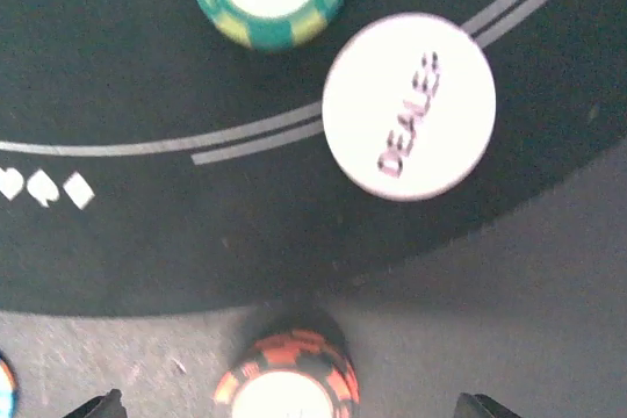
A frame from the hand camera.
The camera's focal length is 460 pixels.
> Say the white dealer disc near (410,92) is blown rightward. Does it drift toward the edge or the middle of the image?
The edge.
> Between the white dealer disc and the image centre, which has the smaller pixel x-coordinate, the centre or the object?
The centre.
